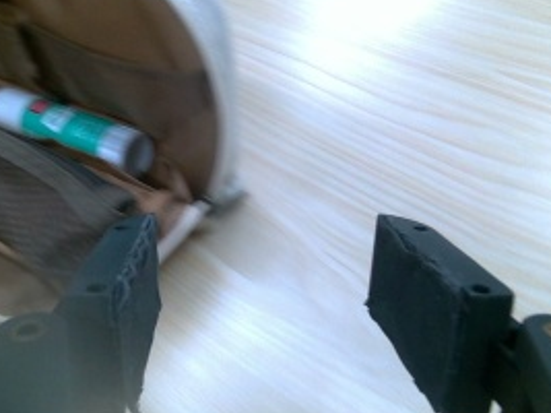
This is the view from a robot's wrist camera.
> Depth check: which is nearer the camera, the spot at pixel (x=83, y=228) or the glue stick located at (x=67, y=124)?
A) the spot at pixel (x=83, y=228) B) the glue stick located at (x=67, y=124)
A) the spot at pixel (x=83, y=228)
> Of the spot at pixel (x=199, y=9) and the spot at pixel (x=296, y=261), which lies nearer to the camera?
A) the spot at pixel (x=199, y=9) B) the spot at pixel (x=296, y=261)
A) the spot at pixel (x=199, y=9)
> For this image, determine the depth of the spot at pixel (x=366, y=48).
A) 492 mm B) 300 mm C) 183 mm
B) 300 mm
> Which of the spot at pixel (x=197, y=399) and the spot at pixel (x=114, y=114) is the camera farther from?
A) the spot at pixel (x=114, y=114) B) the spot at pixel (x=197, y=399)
A) the spot at pixel (x=114, y=114)
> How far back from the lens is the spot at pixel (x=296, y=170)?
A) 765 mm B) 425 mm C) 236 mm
C) 236 mm
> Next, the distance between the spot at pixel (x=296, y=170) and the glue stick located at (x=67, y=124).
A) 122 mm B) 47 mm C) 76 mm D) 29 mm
A) 122 mm
